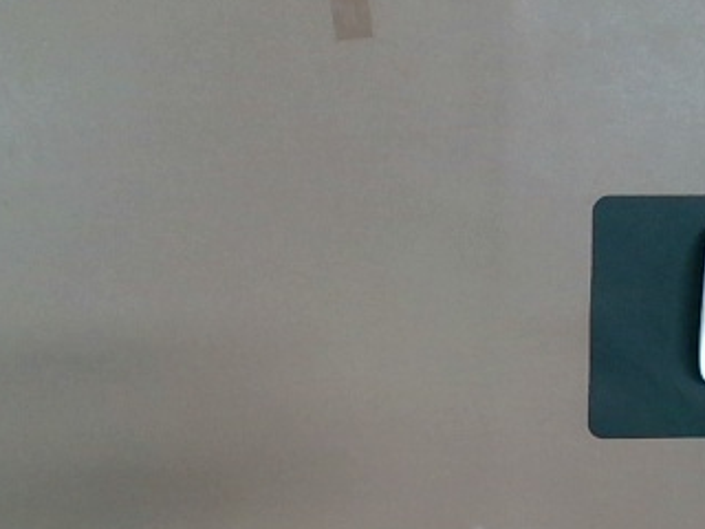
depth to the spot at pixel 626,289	552 mm.
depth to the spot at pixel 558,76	542 mm.
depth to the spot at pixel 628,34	538 mm.
